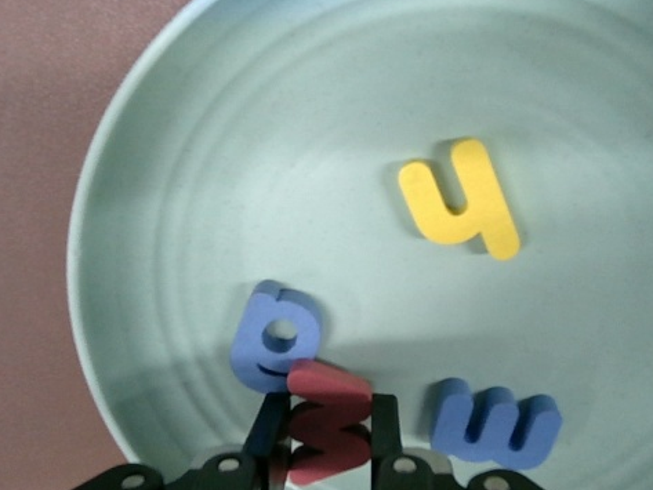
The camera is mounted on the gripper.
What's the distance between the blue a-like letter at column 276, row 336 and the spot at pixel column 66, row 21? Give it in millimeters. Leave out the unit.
103
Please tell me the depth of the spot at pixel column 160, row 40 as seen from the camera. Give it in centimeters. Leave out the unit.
11.5
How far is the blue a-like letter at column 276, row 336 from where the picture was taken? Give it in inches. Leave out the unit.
6.4
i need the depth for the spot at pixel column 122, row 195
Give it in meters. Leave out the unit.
0.139
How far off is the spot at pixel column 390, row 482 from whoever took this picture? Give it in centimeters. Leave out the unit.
11.4
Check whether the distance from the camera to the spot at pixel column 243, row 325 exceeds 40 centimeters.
Nope
